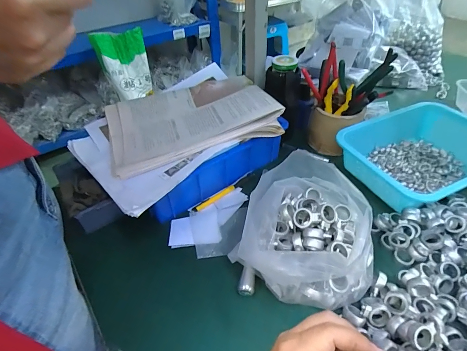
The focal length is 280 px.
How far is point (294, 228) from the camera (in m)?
0.32
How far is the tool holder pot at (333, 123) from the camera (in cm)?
57.3
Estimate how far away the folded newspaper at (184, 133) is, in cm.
49.1
